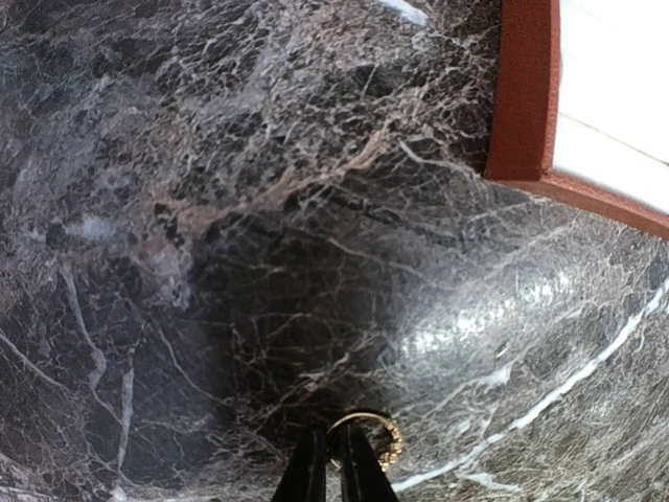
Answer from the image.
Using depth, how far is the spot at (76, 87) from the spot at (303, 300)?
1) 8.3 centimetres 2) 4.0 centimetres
1) 8.3 centimetres
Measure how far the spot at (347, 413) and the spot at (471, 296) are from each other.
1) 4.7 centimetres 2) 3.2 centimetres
1) 4.7 centimetres
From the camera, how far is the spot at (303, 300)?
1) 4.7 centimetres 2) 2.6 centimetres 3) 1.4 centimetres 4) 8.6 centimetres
4) 8.6 centimetres
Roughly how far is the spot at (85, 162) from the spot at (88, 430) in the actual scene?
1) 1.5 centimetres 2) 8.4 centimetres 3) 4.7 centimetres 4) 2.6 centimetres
2) 8.4 centimetres
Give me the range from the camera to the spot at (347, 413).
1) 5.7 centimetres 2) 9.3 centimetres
2) 9.3 centimetres
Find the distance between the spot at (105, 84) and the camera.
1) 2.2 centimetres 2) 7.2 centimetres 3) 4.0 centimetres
2) 7.2 centimetres
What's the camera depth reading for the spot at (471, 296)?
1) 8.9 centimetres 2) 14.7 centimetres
1) 8.9 centimetres
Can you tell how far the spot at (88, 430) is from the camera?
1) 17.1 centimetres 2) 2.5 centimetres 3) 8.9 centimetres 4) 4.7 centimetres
3) 8.9 centimetres
